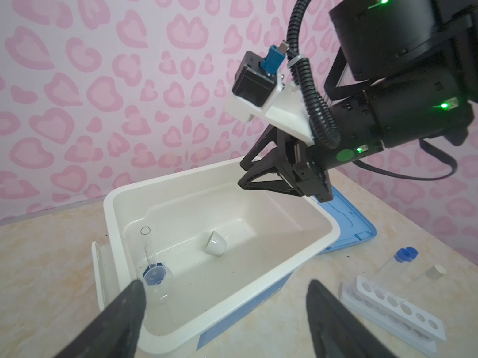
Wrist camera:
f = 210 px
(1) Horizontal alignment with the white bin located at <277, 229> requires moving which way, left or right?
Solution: Looks like right.
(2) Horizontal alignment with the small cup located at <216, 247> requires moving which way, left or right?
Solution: Looks like left.
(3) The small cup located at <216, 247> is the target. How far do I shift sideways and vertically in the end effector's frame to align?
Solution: It's 0.012m to the left and 0.256m down in the gripper's frame.
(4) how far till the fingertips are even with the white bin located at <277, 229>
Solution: 0.287m in the pointing direction.
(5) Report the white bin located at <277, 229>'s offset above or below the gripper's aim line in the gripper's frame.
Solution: The gripper's vertical error to the white bin located at <277, 229>, expressed in its own frame, is 0.215m down.
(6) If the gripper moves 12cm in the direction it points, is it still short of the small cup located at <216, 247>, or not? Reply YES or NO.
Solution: YES
